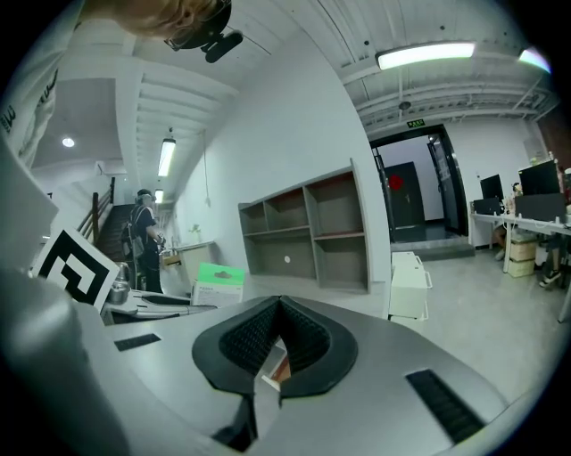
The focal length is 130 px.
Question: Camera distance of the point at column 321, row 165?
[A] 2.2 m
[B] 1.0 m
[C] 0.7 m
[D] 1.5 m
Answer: [C] 0.7 m

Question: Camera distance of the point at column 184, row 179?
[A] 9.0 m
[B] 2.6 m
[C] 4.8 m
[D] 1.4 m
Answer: [B] 2.6 m

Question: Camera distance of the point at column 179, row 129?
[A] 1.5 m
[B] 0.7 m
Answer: [A] 1.5 m

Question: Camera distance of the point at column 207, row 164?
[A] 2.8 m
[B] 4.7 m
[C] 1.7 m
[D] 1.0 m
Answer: [C] 1.7 m

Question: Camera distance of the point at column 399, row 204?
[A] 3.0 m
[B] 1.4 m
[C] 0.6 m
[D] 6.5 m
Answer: [A] 3.0 m

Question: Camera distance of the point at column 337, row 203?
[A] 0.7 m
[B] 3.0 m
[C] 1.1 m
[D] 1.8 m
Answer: [A] 0.7 m

